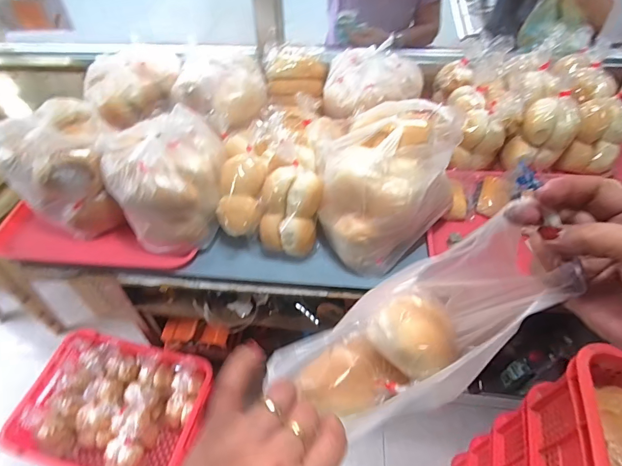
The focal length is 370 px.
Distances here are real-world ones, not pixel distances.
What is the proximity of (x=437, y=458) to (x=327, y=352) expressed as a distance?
39.32 inches

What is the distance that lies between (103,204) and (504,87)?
2.899 ft

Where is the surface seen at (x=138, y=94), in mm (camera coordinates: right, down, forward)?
(-395, -316, 835)

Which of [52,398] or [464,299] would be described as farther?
[52,398]

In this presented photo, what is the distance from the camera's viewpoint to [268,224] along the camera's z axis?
2.206 feet

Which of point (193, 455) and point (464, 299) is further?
point (464, 299)

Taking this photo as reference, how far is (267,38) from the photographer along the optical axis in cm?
95.9

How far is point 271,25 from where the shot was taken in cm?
94.2

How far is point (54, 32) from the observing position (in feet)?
3.46

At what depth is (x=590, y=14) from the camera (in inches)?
35.93

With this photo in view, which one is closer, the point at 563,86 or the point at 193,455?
the point at 193,455

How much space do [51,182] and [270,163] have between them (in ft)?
1.31

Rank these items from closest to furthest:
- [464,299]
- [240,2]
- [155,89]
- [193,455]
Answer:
[193,455] < [464,299] < [155,89] < [240,2]

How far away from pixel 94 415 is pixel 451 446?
1.07 meters

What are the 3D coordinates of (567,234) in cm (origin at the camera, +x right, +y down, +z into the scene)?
(16.0, 0.1, 24.2)

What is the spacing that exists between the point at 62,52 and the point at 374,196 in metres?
1.11

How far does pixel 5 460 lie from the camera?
3.688 ft

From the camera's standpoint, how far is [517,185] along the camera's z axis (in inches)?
31.21

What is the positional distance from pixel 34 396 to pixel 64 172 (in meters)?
0.85

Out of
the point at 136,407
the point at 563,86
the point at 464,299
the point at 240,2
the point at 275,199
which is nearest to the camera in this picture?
the point at 464,299

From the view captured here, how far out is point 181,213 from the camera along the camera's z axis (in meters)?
0.64

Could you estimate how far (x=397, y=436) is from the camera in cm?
115.6

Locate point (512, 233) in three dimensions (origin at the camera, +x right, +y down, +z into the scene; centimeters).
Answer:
(13.5, 0.0, 25.7)
